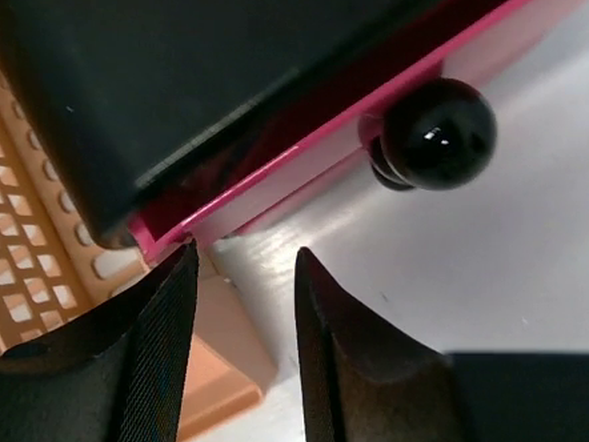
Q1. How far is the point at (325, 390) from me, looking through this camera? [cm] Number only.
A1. 7.9

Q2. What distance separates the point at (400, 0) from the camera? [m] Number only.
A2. 0.114

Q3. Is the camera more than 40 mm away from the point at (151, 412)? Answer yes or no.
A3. yes

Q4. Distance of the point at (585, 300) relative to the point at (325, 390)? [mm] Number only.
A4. 249

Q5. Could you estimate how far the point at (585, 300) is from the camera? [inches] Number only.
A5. 11.0

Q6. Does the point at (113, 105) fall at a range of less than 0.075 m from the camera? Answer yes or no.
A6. no

